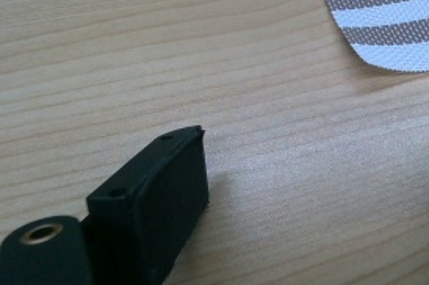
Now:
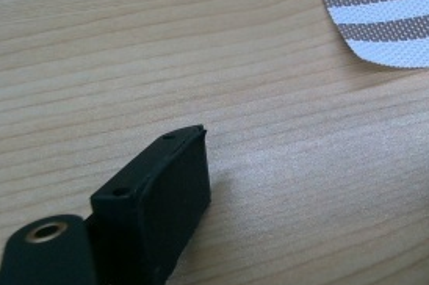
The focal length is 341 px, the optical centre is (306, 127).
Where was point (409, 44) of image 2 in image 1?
[414, 47]
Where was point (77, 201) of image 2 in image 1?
[75, 206]
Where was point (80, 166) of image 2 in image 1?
[79, 171]
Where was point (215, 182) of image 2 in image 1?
[214, 187]
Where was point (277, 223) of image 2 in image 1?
[278, 229]
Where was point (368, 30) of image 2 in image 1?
[373, 33]
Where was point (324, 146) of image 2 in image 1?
[325, 150]
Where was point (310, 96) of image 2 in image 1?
[311, 99]
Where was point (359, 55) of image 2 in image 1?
[360, 58]
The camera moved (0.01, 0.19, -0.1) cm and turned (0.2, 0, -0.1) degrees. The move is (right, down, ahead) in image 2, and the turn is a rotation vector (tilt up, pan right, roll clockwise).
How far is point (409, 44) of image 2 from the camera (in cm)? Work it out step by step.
Same point in image 1: (414, 47)
Lens distortion: small
Without the rotation = (414, 47) rotated by (-0.2, 0, 0.1) degrees = (414, 48)
Disparity in x = 414 - 409 = 5 px, too small to triangulate
Depth: about 12.9 cm
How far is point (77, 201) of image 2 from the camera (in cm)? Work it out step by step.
Same point in image 1: (75, 206)
Lens distortion: small
Without the rotation = (75, 206) rotated by (-0.2, 0, 0.1) degrees = (75, 207)
Disparity in y = 207 - 201 = 6 px, too small to triangulate
Depth: about 10.2 cm
